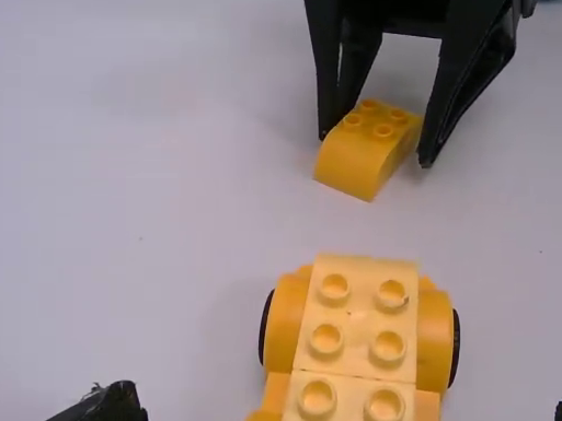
Along the tool axis, the studded yellow block at 362,152 sits beyond the tool tip by 13 cm.
In image space, the end effector points at the studded yellow block at 362,152 after moving up.
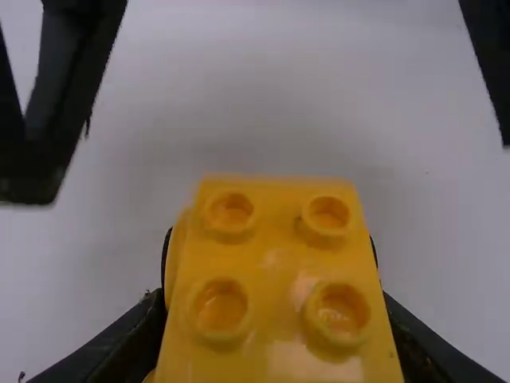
In image space, the end effector points at the studded yellow block at 273,287 after moving up.
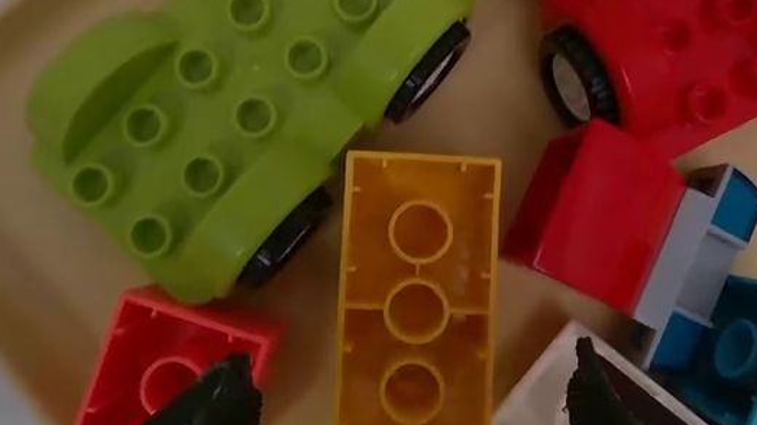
In image space, the end effector points at the red block at 589,227 after moving up.
